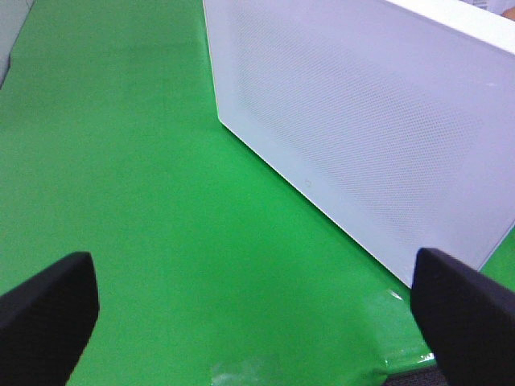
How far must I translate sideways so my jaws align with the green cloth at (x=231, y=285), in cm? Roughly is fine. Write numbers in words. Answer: Left by two centimetres
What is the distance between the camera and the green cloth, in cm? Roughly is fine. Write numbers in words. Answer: Thirty-nine centimetres
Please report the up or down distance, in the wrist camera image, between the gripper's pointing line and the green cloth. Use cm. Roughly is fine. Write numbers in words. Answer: Down by seventeen centimetres
